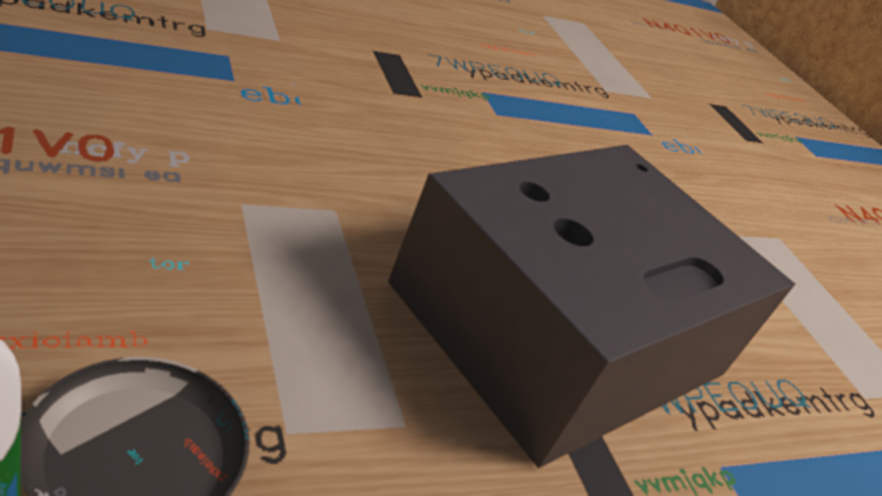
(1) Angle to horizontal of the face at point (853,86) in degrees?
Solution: 90°
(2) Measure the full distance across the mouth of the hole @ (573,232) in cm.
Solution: 1.9 centimeters
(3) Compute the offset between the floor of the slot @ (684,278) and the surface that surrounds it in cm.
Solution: 0.5 centimeters
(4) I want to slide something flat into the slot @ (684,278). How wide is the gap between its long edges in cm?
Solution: 1.9 centimeters
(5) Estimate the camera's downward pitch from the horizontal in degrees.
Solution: 36°
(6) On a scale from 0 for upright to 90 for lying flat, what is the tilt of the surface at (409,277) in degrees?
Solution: 0°
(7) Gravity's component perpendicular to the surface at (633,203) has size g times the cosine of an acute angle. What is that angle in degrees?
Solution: 0°
